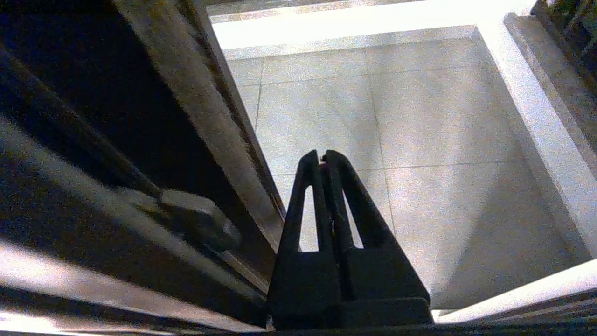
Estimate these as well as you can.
Question: Need depth of the point at [534, 46] from the camera. (in cm) Format: JSON
Answer: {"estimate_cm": 119.2}

Question: I need to know if the point at [438, 185] is closer than 50 cm to the camera. Format: JSON
Answer: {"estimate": false}

Question: distance camera the point at [403, 220]
(in cm) Format: JSON
Answer: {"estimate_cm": 110.1}

